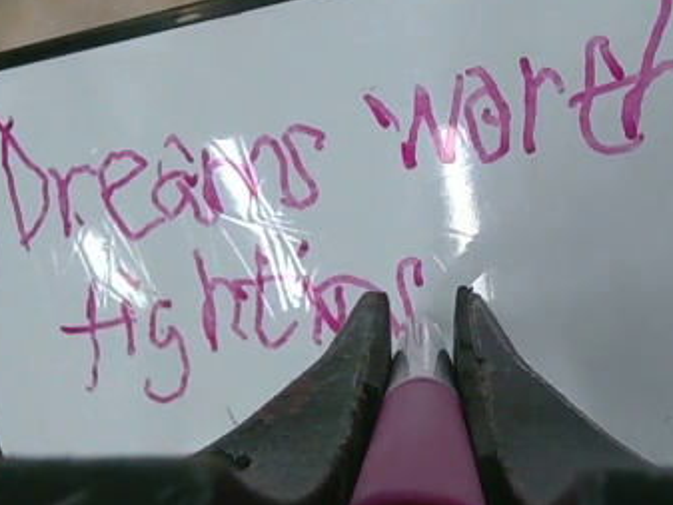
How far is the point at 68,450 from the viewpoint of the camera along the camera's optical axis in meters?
0.300

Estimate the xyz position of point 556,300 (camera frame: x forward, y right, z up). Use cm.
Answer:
(20.4, 5.8, -1.3)

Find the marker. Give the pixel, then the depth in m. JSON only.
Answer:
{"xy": [410, 504], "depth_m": 0.077}

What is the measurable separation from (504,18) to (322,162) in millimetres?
65

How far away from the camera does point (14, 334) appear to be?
0.952ft

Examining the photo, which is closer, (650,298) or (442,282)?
(650,298)

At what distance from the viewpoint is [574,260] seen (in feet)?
0.651

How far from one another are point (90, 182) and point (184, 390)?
0.073 m

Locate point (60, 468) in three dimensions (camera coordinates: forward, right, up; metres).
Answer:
(0.043, -0.014, -0.011)

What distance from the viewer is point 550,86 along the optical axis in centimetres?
18.8

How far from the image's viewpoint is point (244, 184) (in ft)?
0.767

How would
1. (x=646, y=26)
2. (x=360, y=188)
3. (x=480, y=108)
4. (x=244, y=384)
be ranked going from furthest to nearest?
(x=244, y=384)
(x=360, y=188)
(x=480, y=108)
(x=646, y=26)

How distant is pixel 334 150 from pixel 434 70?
3.7 centimetres

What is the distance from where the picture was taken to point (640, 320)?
0.642 ft

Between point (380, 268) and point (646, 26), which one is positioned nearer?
point (646, 26)

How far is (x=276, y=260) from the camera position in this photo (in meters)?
0.237

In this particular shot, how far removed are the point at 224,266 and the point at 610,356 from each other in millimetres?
117

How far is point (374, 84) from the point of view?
20.7 centimetres
